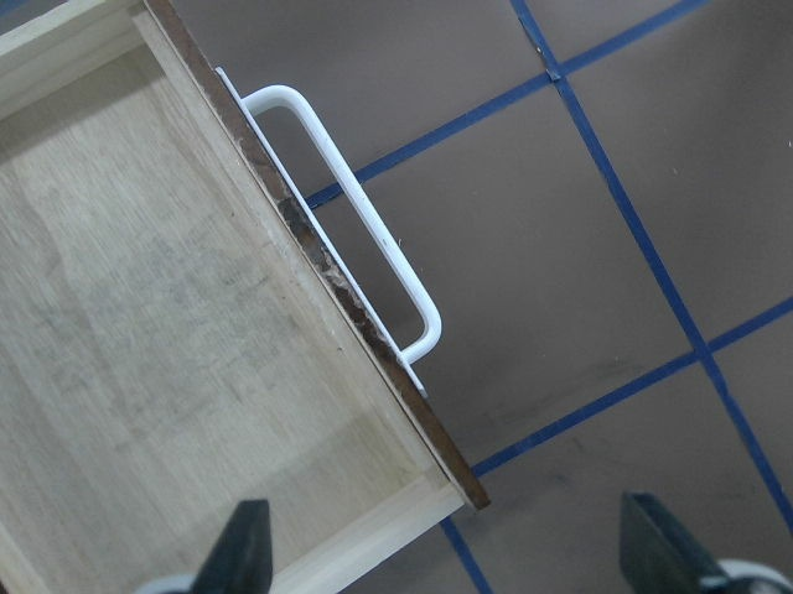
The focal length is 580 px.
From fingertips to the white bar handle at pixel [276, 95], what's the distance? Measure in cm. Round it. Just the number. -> 22
